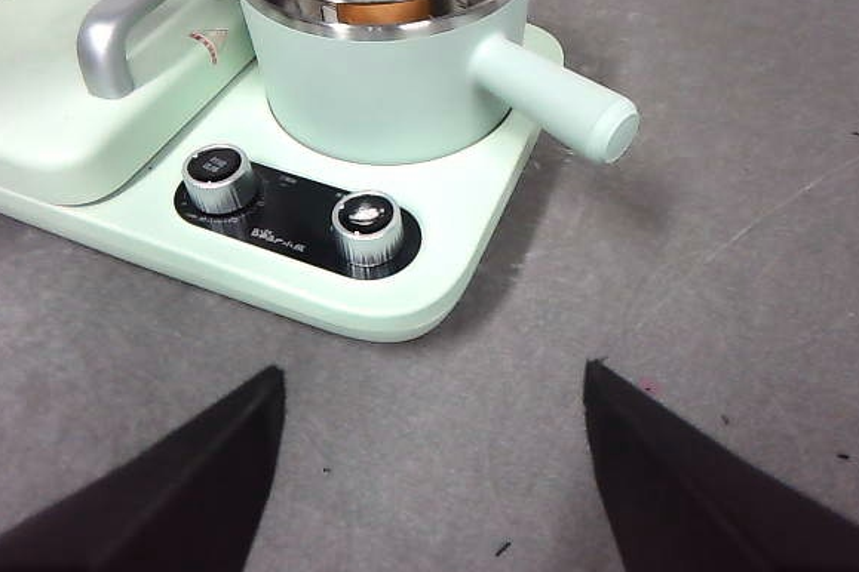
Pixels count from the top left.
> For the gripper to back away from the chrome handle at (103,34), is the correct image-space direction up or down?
down
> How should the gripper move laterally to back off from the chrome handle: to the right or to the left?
right
